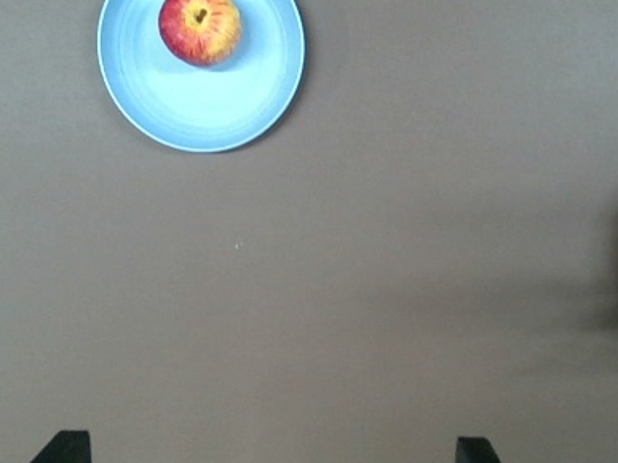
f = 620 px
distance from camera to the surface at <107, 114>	63.0 centimeters
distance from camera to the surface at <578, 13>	61.2 centimeters
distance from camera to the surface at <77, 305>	66.6 centimeters
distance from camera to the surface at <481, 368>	67.8 centimeters
